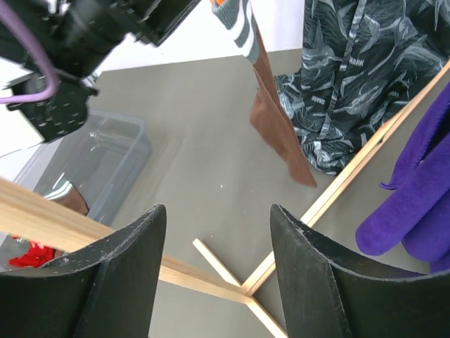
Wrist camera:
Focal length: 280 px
The forward offset of the dark-blue patterned cloth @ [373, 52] from the gripper's fingertips along the gripper's pointing direction is 289 mm.
The side of the gripper that the dark-blue patterned cloth is on is the right.
